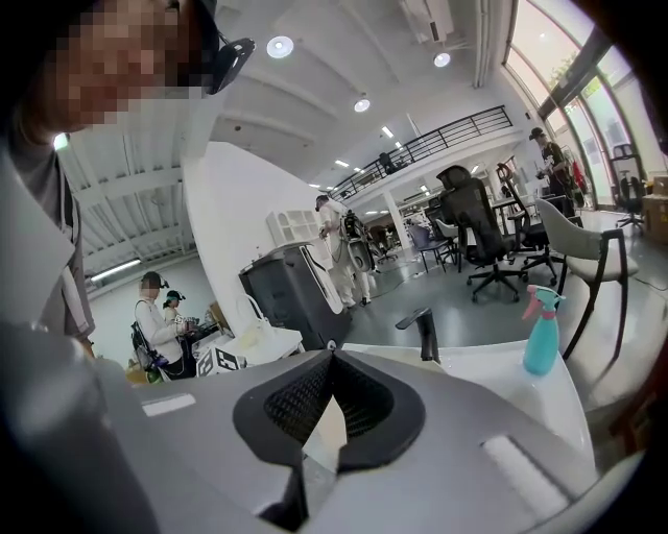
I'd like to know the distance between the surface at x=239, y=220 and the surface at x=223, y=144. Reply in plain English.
About 179 cm, straight-line.
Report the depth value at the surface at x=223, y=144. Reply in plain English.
215 cm, roughly.
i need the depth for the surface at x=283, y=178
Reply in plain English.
308 cm or so.
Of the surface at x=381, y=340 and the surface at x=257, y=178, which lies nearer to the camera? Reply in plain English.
Should be the surface at x=381, y=340.
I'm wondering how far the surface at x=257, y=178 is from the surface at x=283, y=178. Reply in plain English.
Just about 67 cm.
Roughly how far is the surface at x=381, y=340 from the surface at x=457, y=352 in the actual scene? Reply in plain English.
Straight line: 106 cm.
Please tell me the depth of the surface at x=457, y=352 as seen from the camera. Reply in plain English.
Somewhere near 35 cm.
